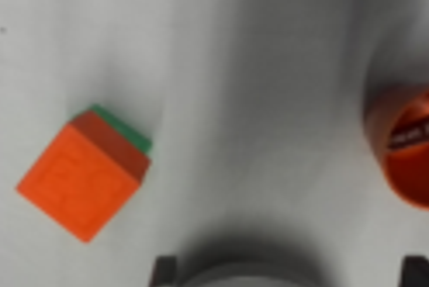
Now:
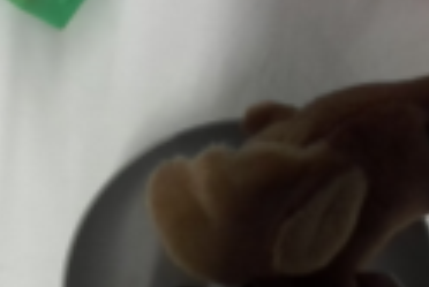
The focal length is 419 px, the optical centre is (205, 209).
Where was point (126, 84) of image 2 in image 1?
[164, 222]
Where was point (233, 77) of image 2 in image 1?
[232, 215]
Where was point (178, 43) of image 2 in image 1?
[195, 197]
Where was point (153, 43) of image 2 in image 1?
[179, 198]
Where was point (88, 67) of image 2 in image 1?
[139, 213]
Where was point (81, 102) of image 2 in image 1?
[136, 233]
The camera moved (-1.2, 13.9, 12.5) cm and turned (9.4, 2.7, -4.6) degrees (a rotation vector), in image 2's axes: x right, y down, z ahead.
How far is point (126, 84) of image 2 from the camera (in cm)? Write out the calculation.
In image 1: (164, 222)
Lens distortion: small
With the camera's turn undone = (164, 222) rotated by (-9.4, -2.7, 4.6) degrees = (139, 288)
Parallax in y = 288 − 84 = 204 px
Pixels from centre = 288 − 209 = 79 px
Depth = (focal length × move down − pixels from centre × move ahead) ÷ parallax = (419 × 13.9 − 79 × 12.5) ÷ 204 = (5824.1 − 987.5) ÷ 204 = 4836.6 ÷ 204 = 23.7 cm
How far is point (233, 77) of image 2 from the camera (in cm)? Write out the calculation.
In image 1: (232, 215)
Lens distortion: small
With the camera's turn undone = (232, 215) rotated by (-9.4, -2.7, 4.6) degrees = (209, 286)
Parallax in y = 286 − 77 = 209 px
Pixels from centre = 286 − 209 = 77 px
Depth = (focal length × move down − pixels from centre × move ahead) ÷ parallax = (419 × 13.9 − 77 × 12.5) ÷ 209 = (5824.1 − 962.5) ÷ 209 = 4861.6 ÷ 209 = 23.3 cm
